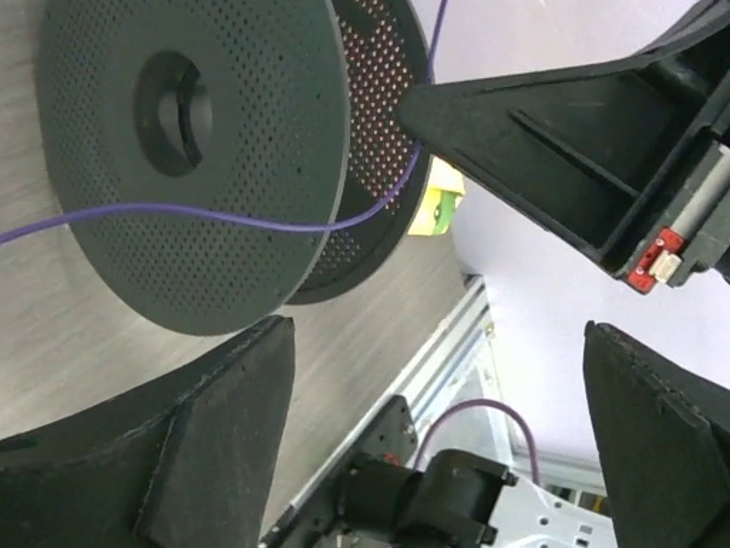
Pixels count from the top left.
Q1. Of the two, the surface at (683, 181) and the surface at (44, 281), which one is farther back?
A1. The surface at (44, 281)

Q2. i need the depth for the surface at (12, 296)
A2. 333 mm

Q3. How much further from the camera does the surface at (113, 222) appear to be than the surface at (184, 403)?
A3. 221 mm

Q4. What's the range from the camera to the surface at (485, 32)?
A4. 594 mm

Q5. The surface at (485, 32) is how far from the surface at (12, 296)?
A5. 469 mm

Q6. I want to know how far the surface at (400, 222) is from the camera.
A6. 289 mm

